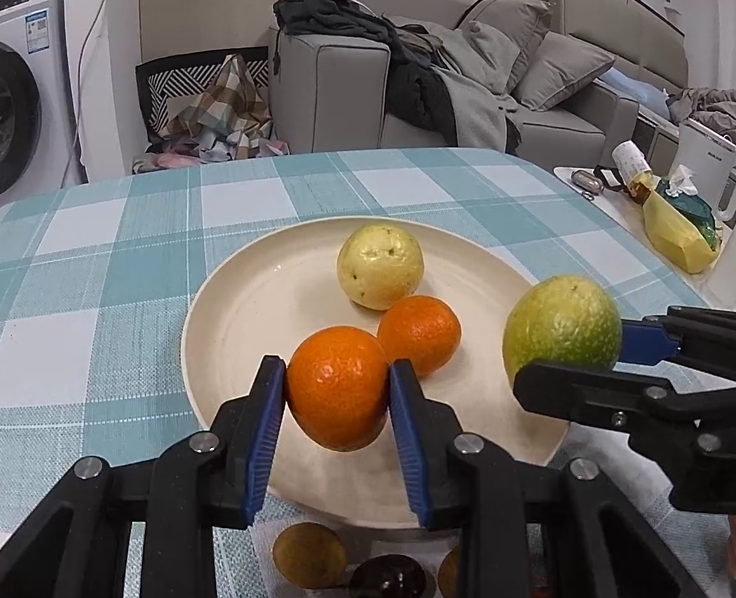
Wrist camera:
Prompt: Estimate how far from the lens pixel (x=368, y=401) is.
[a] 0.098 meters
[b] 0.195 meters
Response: a

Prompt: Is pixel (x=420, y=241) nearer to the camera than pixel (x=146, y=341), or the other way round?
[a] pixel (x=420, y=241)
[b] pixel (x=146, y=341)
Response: b

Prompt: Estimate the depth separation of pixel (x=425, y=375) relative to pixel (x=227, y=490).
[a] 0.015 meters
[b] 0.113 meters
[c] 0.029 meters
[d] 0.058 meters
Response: b

